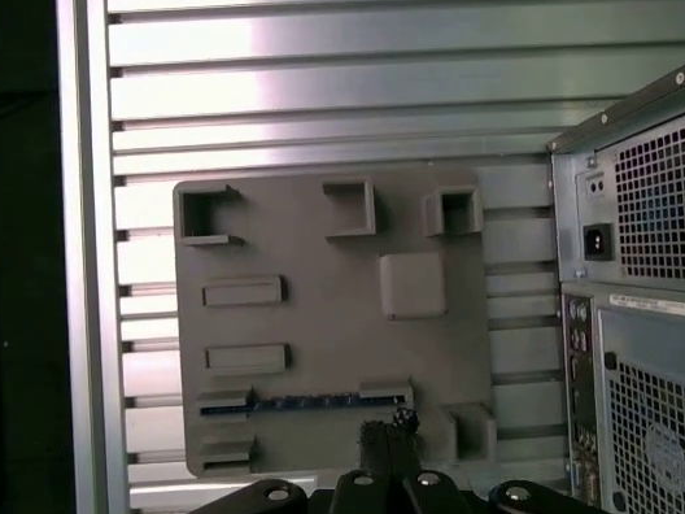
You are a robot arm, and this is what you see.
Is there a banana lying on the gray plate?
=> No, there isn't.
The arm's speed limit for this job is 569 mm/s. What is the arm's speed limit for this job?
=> 569 mm/s
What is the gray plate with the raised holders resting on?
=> A ridged metal surface.
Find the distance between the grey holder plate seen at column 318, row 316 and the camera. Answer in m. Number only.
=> 0.363
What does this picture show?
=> A robot gripper reaches over a gray plate with raised holders, which sits on a ridged metal surface beside a computer case.
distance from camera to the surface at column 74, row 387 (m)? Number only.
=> 0.370
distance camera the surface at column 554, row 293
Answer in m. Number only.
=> 0.371
